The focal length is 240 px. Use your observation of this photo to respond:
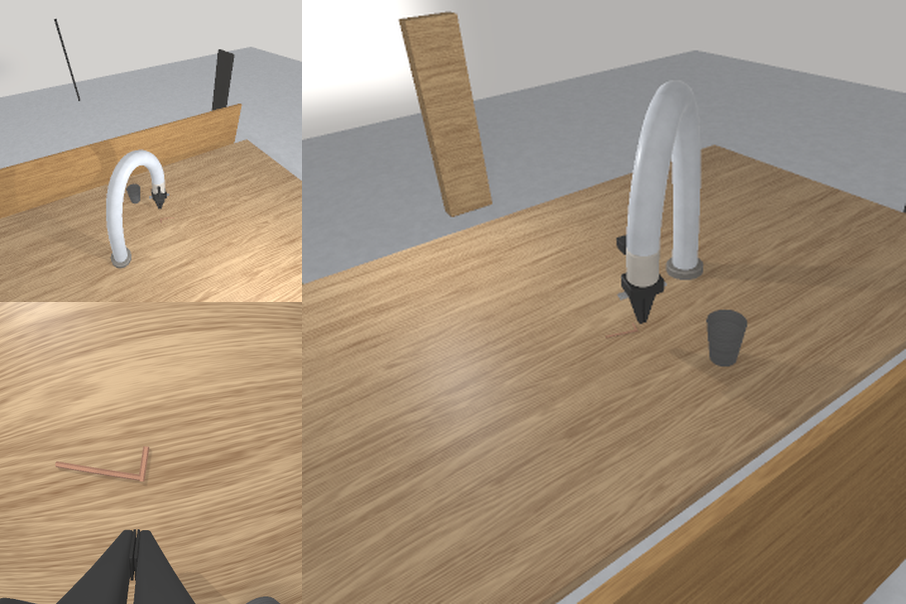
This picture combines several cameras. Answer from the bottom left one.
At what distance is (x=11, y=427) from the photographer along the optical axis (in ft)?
0.594

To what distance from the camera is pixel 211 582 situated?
19.2 cm

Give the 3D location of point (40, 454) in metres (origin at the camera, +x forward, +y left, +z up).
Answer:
(0.183, 0.090, -0.001)

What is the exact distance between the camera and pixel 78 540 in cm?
18.7

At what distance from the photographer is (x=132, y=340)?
0.180m

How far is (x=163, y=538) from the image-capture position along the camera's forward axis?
0.618 feet

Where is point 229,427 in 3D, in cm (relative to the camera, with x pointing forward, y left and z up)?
(18.5, -6.2, 2.0)

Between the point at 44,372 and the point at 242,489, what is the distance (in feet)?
0.624

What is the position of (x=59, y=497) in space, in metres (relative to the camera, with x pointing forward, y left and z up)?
(0.185, 0.074, -0.036)

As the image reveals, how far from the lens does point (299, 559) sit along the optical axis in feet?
0.633

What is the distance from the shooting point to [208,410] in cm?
18.4

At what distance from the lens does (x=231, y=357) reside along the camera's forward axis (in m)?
0.182

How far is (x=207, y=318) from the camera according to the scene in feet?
0.591

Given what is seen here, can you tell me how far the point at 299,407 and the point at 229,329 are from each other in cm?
9.3
